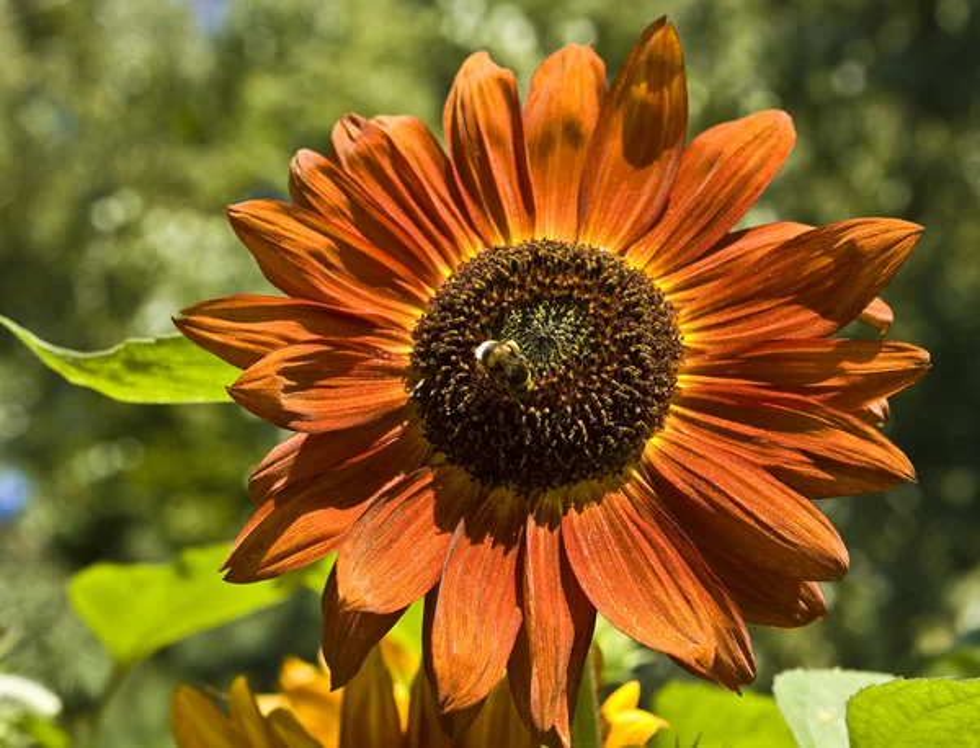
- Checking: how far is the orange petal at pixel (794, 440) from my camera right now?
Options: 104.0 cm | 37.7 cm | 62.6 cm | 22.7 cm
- 37.7 cm
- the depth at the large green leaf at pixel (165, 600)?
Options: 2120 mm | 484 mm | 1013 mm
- 484 mm
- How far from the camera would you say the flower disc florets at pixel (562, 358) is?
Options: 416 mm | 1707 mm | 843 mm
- 416 mm
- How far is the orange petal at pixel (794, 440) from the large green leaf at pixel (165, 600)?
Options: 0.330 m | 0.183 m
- 0.183 m
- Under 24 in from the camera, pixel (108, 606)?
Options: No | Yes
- Yes
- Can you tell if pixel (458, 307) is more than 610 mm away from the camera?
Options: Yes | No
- No
